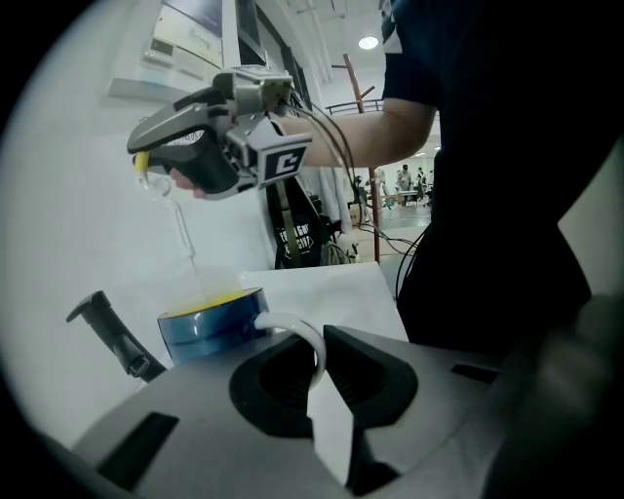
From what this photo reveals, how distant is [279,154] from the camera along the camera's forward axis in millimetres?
119

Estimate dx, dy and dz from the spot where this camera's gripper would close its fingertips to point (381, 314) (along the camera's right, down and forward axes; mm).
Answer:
(99, 48, 102)

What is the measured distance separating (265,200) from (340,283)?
437 mm

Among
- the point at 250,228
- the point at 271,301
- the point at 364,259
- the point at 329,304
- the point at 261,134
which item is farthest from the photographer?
the point at 364,259

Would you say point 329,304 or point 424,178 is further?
point 424,178

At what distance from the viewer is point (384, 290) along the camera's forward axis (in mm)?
258

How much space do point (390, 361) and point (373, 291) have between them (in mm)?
226

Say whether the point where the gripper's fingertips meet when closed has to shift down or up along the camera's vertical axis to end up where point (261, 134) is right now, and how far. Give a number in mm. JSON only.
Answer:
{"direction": "up", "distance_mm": 153}

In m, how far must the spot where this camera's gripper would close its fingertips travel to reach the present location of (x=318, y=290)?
0.20

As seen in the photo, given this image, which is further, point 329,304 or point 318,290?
point 318,290

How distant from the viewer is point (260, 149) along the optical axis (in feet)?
0.34

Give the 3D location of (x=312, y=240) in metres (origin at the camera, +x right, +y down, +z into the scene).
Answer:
(-0.008, -0.040, 0.570)

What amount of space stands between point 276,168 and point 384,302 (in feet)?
0.83

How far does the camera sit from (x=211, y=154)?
0.12 m

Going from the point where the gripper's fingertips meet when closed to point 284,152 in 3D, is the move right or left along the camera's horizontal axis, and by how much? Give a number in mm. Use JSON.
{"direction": "left", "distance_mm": 36}

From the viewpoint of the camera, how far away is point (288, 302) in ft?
0.95

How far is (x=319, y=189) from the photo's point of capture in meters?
1.09

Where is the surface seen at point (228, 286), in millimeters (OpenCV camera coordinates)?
(-251, 104, 387)

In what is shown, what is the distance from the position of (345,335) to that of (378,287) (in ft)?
0.71

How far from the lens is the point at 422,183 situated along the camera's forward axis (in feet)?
11.34

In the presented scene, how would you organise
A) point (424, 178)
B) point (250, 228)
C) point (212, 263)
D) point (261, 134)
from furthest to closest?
point (424, 178), point (250, 228), point (212, 263), point (261, 134)

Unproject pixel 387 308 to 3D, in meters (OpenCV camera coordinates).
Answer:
(0.120, 0.096, 0.219)

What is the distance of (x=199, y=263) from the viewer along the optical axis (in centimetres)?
31.2

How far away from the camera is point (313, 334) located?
8.6cm

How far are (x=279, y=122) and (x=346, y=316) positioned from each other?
0.28 metres

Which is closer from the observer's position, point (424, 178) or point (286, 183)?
point (286, 183)

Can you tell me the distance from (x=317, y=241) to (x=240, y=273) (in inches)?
12.00
